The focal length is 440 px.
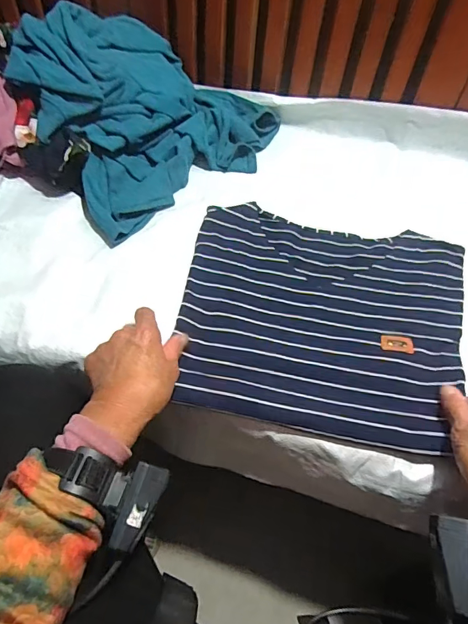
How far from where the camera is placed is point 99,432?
34.2 centimetres

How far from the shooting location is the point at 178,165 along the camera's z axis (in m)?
0.606

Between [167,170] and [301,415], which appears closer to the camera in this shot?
[301,415]

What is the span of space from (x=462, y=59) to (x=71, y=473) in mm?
659

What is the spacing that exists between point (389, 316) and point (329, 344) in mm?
82

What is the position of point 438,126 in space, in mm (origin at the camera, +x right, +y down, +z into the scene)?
(290, -264, 634)

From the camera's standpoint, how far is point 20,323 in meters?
0.502

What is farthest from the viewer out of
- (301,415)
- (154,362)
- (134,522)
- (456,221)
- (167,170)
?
(456,221)

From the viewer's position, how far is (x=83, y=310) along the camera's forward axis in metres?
0.510

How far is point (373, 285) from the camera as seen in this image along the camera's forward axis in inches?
21.20

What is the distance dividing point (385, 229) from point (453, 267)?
4.76 inches

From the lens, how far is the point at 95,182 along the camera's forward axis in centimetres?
58.4

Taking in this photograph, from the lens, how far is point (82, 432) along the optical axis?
1.131ft

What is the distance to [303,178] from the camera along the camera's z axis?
0.679 m

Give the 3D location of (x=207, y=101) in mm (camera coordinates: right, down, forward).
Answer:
(-41, -321, 678)

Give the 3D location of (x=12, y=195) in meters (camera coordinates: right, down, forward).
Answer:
(-0.300, -0.158, 0.592)

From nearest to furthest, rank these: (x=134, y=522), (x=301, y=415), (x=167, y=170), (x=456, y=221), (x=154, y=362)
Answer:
(x=134, y=522)
(x=154, y=362)
(x=301, y=415)
(x=167, y=170)
(x=456, y=221)

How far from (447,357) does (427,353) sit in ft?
0.069

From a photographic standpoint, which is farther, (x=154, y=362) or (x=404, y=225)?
(x=404, y=225)

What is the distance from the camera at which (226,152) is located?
64.9 cm

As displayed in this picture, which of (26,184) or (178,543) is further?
(178,543)

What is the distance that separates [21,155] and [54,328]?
0.260 m

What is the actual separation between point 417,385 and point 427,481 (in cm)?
9.8
